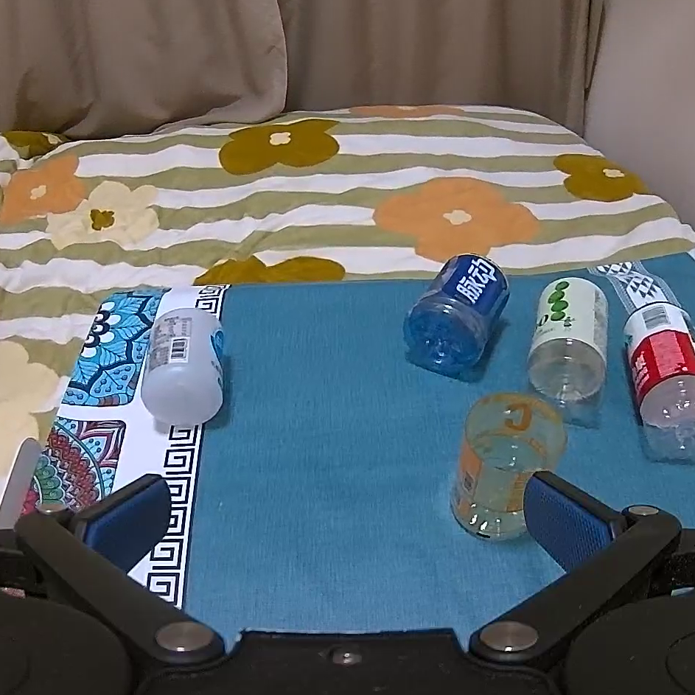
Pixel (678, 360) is 0.06 m above the work surface.
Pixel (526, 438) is 0.08 m above the work surface.
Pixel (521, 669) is 0.25 m above the work surface.
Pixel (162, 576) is 0.00 m above the work surface.
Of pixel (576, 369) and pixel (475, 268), pixel (576, 369) is lower.
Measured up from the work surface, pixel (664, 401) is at 0.04 m.
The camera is 0.31 m above the work surface.
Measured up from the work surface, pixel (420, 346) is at 0.02 m.
